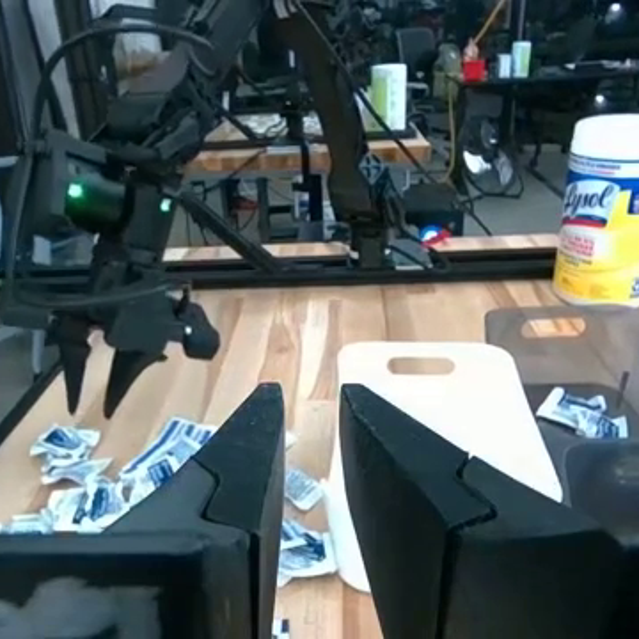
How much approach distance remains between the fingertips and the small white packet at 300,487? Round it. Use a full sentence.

In the gripper's forward direction, the gap from the tips to the small white packet at 300,487 measures 28 cm.

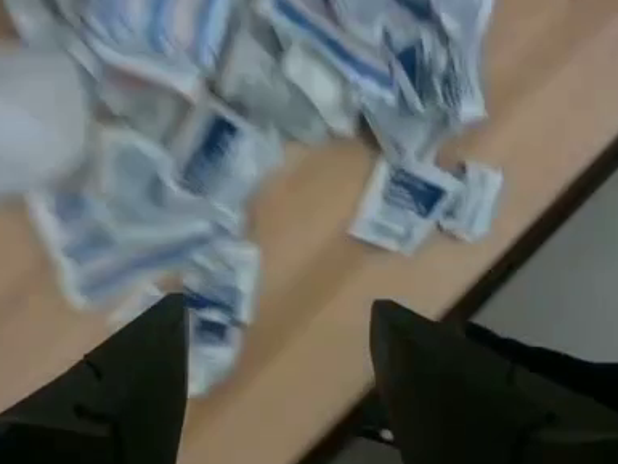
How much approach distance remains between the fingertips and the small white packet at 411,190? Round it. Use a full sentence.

In the gripper's forward direction, the gap from the tips to the small white packet at 411,190 measures 17 cm.

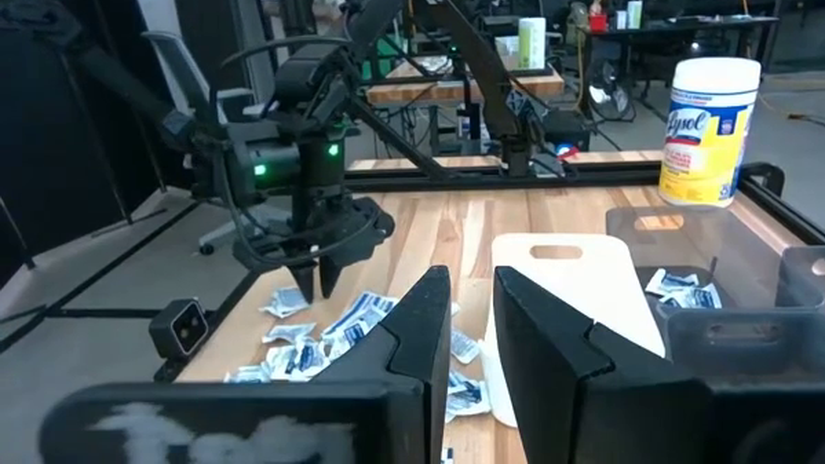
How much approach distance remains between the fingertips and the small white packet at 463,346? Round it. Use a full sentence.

In the gripper's forward direction, the gap from the tips to the small white packet at 463,346 measures 28 cm.

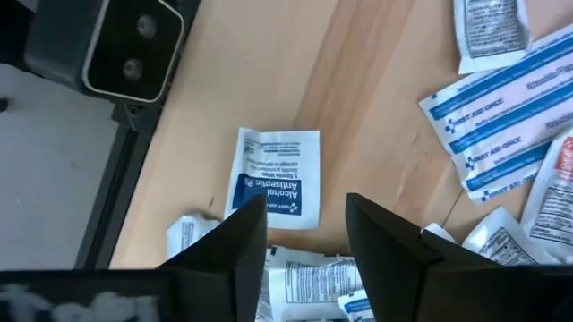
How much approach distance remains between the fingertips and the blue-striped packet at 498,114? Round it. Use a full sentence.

In the gripper's forward direction, the gap from the tips to the blue-striped packet at 498,114 measures 3 cm.

